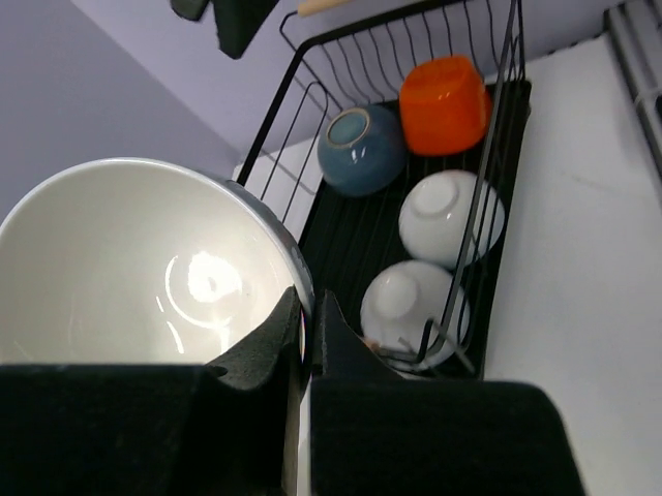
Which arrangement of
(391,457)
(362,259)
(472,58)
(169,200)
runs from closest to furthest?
1. (391,457)
2. (169,200)
3. (362,259)
4. (472,58)

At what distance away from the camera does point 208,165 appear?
32.53 inches

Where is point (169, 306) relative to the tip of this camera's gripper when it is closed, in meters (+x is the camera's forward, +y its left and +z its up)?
(0.029, 0.065, -0.007)

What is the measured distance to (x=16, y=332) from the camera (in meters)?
0.151

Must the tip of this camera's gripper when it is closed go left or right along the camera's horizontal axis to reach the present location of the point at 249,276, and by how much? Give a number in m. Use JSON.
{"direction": "left", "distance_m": 0.026}

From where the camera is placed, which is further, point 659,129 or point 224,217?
point 659,129

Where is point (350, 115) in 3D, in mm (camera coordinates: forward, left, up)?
(567, -29, 190)

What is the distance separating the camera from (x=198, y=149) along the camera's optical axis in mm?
811

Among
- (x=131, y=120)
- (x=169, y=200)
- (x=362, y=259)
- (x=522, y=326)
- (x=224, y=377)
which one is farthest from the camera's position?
(x=131, y=120)

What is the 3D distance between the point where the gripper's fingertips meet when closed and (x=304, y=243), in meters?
0.486

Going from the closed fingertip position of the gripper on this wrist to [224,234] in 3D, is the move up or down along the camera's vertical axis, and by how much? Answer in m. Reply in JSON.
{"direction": "up", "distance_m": 0.024}

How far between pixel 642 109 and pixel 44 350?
62.7 centimetres

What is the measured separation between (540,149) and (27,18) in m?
0.734

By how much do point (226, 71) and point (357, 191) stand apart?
357mm

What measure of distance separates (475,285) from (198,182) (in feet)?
1.232

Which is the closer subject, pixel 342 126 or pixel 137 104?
pixel 342 126

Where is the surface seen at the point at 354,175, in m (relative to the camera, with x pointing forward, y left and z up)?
(0.558, -0.034, 0.104)

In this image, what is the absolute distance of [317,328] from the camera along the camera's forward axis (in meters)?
0.103

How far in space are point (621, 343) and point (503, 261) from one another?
0.475ft

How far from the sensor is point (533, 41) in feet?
2.039

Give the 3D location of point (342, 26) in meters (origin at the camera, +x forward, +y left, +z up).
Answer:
(0.571, -0.019, 0.319)

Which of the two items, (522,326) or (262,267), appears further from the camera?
(522,326)

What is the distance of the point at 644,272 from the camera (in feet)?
1.344

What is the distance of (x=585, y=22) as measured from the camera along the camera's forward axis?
591 millimetres

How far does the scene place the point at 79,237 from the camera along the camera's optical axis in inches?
6.18

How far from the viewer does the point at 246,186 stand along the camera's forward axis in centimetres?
83.2

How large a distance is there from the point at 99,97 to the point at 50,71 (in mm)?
73
